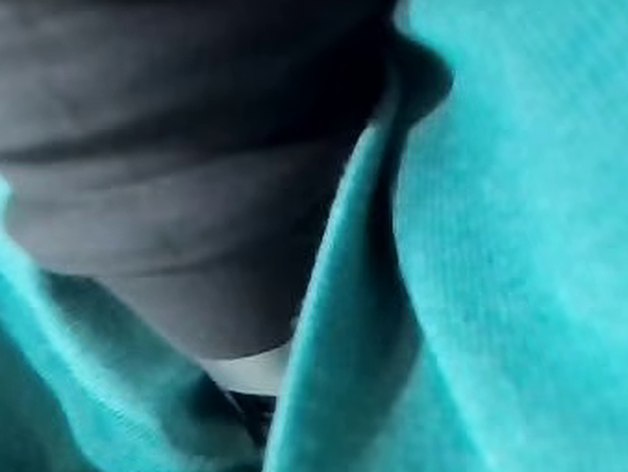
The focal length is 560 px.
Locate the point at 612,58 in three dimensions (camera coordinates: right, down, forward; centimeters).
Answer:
(2.5, -1.5, 4.4)

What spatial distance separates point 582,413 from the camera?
5.3 cm

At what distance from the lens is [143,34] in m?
0.058

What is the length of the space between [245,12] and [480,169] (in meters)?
0.029

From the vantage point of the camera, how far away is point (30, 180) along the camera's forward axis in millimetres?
72

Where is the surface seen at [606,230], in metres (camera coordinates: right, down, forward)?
(0.026, -0.001, 0.047)

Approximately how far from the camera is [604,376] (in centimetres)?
5.2

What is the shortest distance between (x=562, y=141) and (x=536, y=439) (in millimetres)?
31

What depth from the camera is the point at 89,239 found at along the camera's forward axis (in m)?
0.072

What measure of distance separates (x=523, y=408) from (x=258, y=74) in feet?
0.148

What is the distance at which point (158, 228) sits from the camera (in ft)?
0.224

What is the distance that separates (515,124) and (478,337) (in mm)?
22

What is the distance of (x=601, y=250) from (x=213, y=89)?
42mm

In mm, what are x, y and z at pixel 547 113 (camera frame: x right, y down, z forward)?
(21, -11, 49)

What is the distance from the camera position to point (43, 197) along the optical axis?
0.073 m

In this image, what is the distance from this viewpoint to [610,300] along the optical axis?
0.159 ft

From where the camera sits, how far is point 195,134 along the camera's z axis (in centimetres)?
6.3
